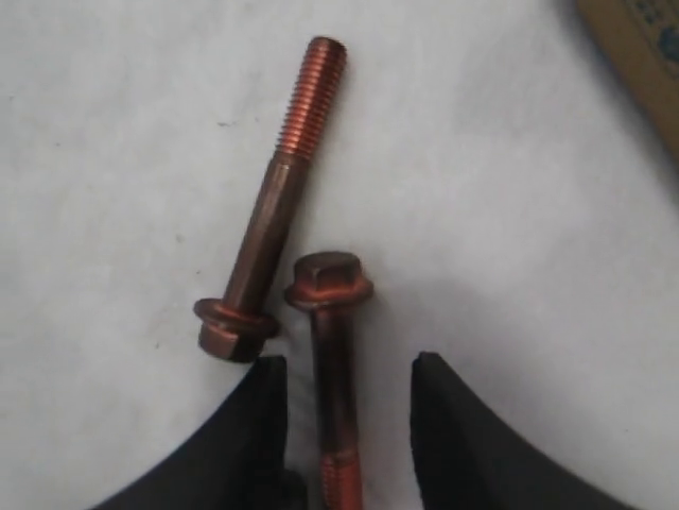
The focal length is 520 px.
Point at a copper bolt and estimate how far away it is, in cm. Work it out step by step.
Position in the image: (330, 320)
Endpoints: (320, 467), (330, 252)
Span in pixels = sqrt((330 - 320)**2 + (467 - 252)**2) = 215 px
Actual span ~ 4.9 cm
Depth = focal length * actual span / span in pixels = 520 * 4.9 / 215 = 11.9 cm
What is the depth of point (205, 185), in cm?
12.4
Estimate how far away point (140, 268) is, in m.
0.127
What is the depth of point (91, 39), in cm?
12.1
